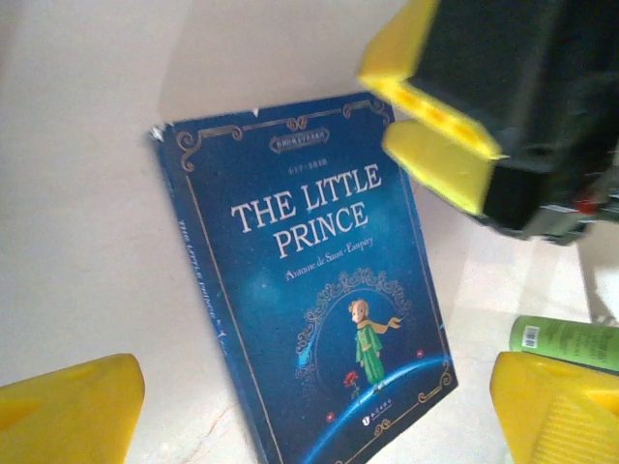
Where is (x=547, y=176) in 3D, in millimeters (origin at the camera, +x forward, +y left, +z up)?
(138, -87, 19)

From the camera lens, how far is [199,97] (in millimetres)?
184

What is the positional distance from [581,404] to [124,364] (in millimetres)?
93

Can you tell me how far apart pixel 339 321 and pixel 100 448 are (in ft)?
0.495

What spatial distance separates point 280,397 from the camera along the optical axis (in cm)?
19.4

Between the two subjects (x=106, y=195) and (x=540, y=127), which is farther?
(x=106, y=195)

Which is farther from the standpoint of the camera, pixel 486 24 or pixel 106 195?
pixel 106 195

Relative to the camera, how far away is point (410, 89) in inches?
4.64

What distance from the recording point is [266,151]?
0.628ft

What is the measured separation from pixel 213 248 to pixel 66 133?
0.075 m

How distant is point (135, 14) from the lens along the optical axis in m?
0.167

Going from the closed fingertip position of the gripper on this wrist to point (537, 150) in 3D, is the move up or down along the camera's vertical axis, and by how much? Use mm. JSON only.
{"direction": "up", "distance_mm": 57}

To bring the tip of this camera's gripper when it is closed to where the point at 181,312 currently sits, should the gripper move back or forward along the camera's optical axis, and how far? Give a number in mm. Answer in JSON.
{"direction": "forward", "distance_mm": 82}

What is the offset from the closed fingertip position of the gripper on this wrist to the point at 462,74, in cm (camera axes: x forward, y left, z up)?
(1.3, -4.1, 7.9)

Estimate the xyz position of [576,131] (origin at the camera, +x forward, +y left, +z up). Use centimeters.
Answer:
(12.4, -8.8, 3.2)

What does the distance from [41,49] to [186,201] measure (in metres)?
0.079

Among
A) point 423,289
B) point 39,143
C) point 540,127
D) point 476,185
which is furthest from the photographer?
point 423,289

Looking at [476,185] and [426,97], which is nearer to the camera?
[426,97]

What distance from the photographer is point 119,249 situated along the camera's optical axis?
16.1cm

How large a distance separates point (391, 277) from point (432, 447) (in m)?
0.145

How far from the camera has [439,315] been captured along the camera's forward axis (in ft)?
0.856

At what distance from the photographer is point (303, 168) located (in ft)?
0.669

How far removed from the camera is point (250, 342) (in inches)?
7.29

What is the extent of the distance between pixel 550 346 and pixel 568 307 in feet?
0.453

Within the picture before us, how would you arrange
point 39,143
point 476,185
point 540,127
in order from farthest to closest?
point 476,185, point 39,143, point 540,127

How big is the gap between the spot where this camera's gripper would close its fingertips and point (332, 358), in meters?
0.125

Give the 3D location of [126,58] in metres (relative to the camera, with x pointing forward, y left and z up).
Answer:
(0.164, 0.080, 0.075)
